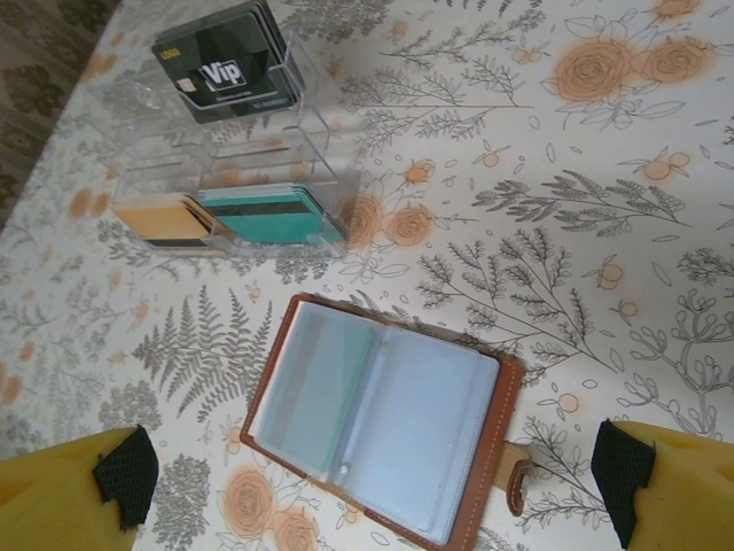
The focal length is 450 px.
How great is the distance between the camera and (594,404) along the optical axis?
213mm

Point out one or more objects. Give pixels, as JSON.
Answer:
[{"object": "clear plastic stand", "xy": [219, 138]}]

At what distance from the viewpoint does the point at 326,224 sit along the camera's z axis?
28.6cm

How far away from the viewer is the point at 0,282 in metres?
0.516

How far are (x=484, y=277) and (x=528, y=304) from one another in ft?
0.096

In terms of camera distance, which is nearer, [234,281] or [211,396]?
[211,396]

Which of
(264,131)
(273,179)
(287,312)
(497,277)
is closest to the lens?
(497,277)

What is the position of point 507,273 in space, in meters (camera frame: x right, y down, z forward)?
(0.077, -0.001, 0.252)

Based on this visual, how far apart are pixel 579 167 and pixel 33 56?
2.321 ft

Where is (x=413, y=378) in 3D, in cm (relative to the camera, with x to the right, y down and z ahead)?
(2.3, 5.6, 24.4)

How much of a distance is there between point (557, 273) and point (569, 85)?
12.0 centimetres

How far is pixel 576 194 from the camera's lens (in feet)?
0.813

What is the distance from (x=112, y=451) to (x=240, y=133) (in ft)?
1.187

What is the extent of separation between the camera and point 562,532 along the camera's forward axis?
0.204m

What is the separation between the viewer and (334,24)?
0.386 m

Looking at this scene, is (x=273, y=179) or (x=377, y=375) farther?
(x=273, y=179)

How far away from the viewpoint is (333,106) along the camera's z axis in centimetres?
35.5

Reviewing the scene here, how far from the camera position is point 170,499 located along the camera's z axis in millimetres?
310
